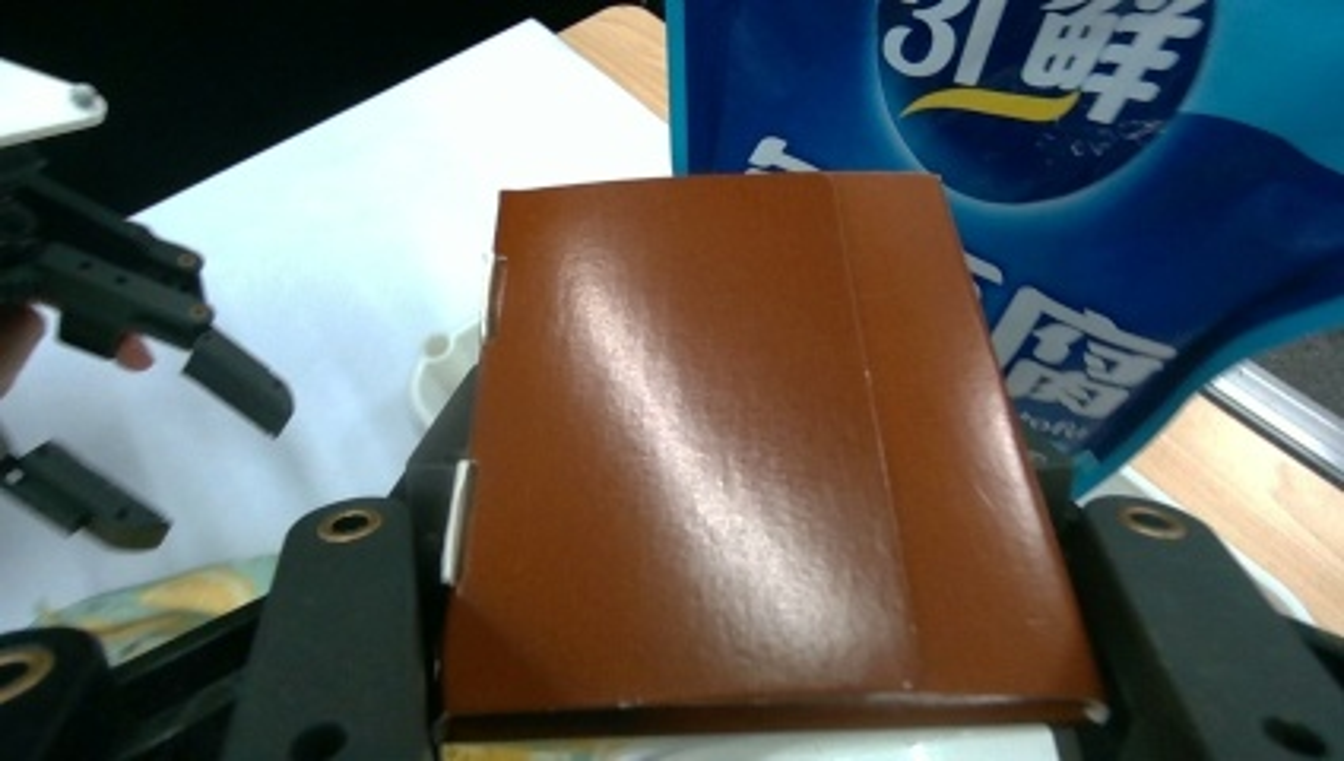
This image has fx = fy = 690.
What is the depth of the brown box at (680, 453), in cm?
7.5
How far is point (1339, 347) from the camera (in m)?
1.07
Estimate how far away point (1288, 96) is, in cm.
11.9
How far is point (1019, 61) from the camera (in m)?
0.14
